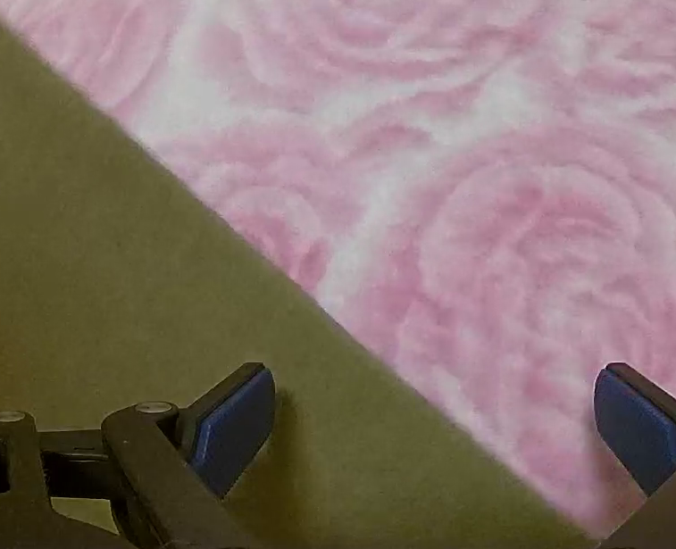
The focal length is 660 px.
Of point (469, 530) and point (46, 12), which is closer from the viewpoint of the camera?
point (469, 530)

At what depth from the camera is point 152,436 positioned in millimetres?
92

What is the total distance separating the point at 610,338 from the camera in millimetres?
174

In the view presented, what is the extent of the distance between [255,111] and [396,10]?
0.065m

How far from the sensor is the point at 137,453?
87 mm

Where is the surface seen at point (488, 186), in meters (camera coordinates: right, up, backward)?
(0.046, 0.027, -0.199)

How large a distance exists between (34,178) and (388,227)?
0.426ft

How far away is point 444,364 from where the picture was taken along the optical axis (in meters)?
0.180

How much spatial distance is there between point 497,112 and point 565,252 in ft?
0.176

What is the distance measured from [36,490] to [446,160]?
162mm

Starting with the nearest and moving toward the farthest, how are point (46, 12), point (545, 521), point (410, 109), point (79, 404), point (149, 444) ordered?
point (149, 444)
point (545, 521)
point (79, 404)
point (410, 109)
point (46, 12)

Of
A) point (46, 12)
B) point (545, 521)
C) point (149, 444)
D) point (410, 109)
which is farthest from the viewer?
point (46, 12)

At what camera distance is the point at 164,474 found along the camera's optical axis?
81mm

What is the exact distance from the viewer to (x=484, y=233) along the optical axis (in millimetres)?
193

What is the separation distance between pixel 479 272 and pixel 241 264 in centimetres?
7.0

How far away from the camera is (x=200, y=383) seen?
0.183 meters

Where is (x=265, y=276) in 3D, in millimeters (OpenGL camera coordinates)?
(-21, -1, -194)

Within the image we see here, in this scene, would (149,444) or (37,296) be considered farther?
(37,296)

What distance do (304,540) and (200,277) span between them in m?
0.082

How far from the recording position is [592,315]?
0.178m

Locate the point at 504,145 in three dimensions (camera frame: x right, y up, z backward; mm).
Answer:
(53, 41, -203)

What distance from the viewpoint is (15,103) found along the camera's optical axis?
241 mm

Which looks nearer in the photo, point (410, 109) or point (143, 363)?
point (143, 363)
